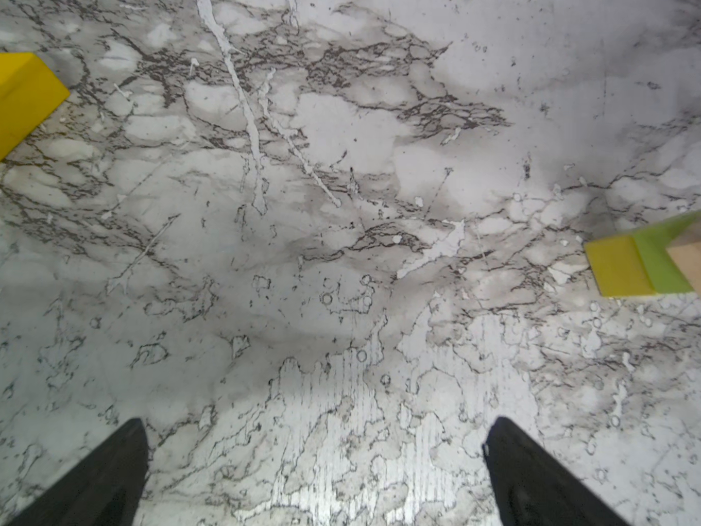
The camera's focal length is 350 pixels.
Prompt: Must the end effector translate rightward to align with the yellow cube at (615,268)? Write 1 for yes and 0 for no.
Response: 1

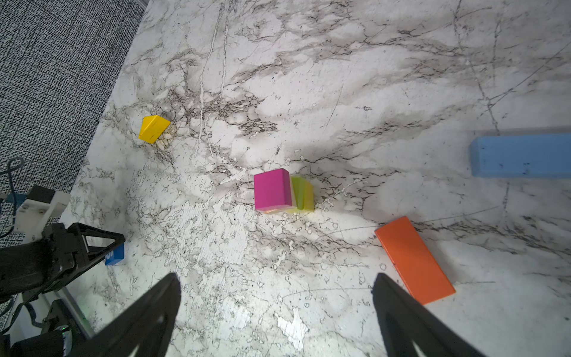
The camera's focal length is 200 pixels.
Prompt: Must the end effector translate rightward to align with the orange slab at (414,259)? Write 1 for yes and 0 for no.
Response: 1

